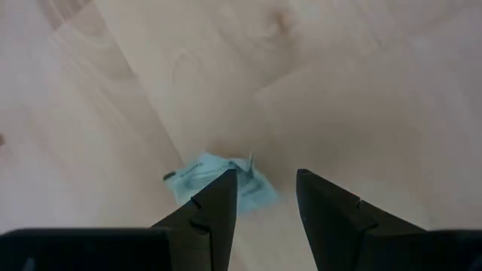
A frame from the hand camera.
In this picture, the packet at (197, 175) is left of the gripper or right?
left

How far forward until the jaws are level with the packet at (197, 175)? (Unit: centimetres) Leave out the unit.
1.9

